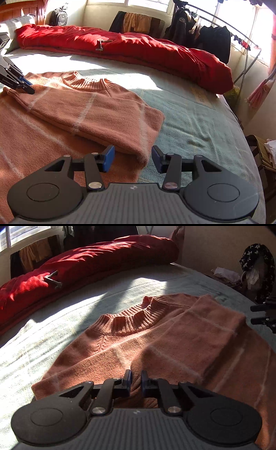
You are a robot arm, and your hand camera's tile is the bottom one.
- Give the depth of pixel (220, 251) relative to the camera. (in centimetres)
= 99.5
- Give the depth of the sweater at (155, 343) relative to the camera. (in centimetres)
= 20.8
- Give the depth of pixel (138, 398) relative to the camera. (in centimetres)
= 14.4
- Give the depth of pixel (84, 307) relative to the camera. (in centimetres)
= 33.4
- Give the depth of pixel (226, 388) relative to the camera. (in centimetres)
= 15.6
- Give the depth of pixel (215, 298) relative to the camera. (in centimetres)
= 38.7
